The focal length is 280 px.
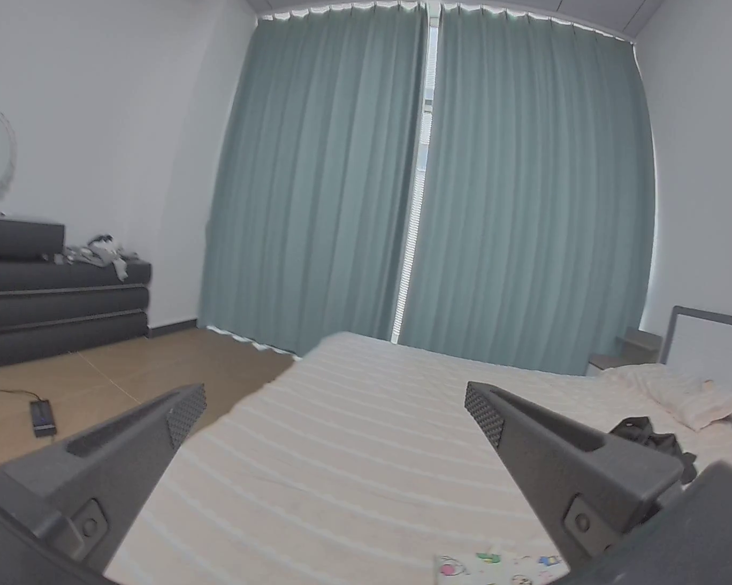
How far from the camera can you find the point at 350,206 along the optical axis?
1.759 meters

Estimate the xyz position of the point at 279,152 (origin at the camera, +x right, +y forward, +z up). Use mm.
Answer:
(-620, 1776, 1008)

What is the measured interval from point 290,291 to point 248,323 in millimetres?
465

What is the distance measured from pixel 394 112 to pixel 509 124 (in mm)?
765

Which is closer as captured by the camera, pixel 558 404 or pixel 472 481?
pixel 472 481

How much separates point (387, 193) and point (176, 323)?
6.059 ft

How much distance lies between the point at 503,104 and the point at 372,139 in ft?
3.041

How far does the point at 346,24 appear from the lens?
1.529 m

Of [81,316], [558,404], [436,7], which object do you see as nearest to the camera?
[558,404]

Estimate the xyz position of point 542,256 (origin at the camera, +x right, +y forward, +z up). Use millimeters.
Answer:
(1130, 1617, 198)

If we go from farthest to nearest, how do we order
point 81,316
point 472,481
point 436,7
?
1. point 436,7
2. point 81,316
3. point 472,481

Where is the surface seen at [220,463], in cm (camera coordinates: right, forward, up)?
(-26.7, 45.2, -33.8)

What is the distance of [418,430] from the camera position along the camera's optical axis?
0.707 meters

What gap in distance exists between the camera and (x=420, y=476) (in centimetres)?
53.6

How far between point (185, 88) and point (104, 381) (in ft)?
6.288

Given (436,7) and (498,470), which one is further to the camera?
(436,7)

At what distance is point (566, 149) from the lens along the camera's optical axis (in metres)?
1.460

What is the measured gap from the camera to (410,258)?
1738mm

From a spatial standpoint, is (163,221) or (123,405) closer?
(123,405)

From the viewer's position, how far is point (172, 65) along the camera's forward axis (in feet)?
4.283

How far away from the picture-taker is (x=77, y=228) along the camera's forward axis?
1.154 meters

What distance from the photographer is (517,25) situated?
133.5 centimetres

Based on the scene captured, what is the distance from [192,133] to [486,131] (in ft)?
6.575
